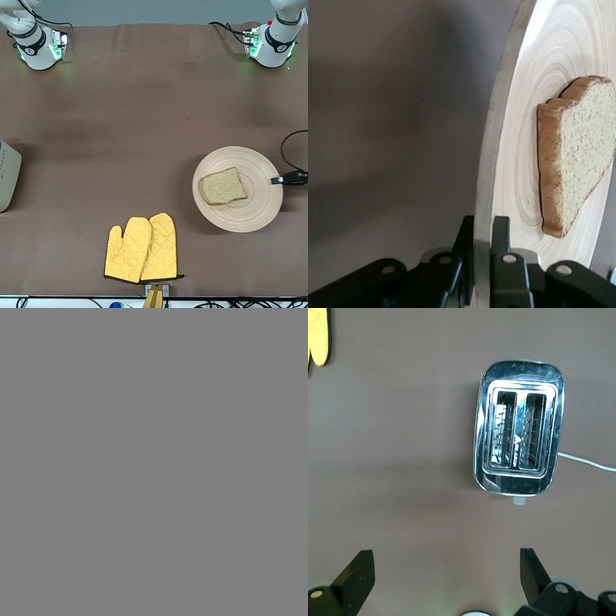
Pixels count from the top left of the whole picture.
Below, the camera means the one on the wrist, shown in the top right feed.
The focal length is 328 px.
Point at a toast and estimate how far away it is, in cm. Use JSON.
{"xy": [579, 155], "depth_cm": 28.1}
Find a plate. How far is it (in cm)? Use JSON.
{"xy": [521, 128], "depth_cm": 21.9}
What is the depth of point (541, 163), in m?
0.252
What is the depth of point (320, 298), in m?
0.096
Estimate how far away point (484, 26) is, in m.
0.348
